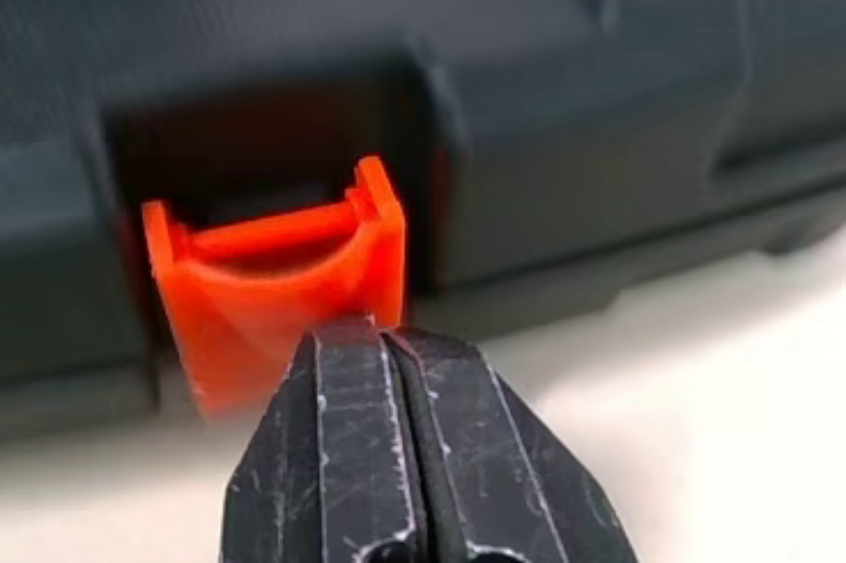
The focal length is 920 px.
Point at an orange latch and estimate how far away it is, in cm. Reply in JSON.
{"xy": [277, 270], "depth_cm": 9.5}
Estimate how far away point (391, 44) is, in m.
0.10
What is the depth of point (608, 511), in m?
0.07
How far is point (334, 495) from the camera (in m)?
0.06
